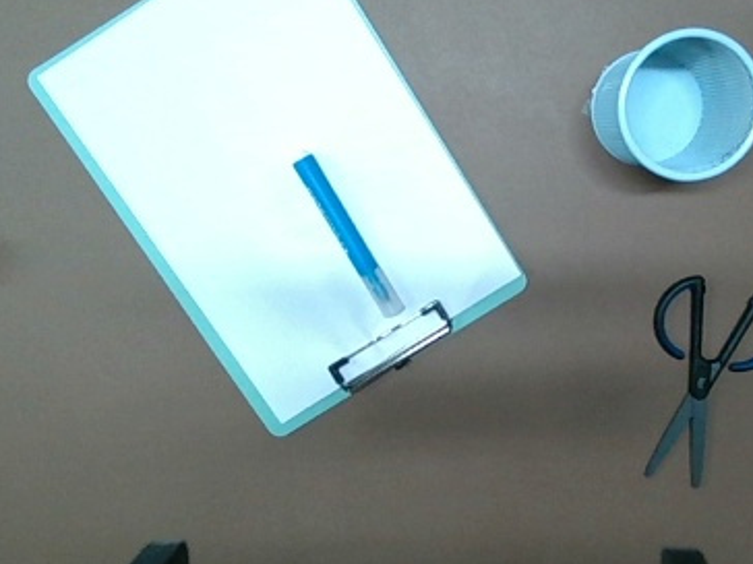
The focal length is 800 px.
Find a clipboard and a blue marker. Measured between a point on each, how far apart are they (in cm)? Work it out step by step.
Clipboard: pixel (253, 67), depth ≈ 55.4 cm
Blue marker: pixel (307, 166), depth ≈ 54.9 cm
Offset in the image plane ≈ 8.0 cm
Depth offset = 55.4 - 54.9 = 0.5 cm
Distance = √(offset in the image plane² + depth offset²) = √(8.0² + 0.5²) = 8.0 cm
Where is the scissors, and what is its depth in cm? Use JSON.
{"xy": [702, 368], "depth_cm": 60.3}
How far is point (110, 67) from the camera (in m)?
0.55
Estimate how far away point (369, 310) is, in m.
0.58
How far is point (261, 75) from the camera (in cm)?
55.5
